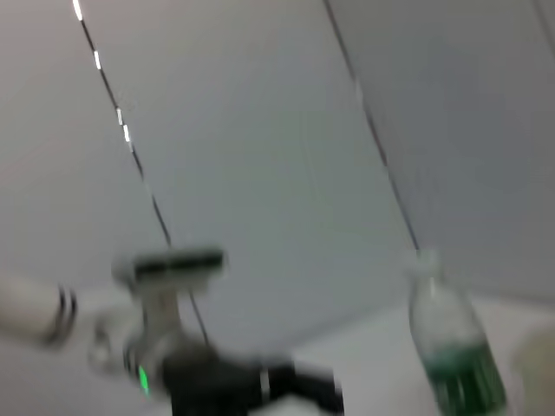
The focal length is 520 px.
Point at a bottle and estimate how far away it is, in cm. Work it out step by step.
Location: (449, 338)
Endpoints: (416, 349), (481, 325)
Apparent size = sqrt((481 - 416)^2 + (349 - 325)^2) = 69 px
Real size: about 5.7 cm
Distance from the camera = focal length * real size / apparent size = 520 * 5.7 / 69 = 43.0 cm
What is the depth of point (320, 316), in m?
0.894
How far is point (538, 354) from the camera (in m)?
0.472
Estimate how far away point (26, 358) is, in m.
0.767
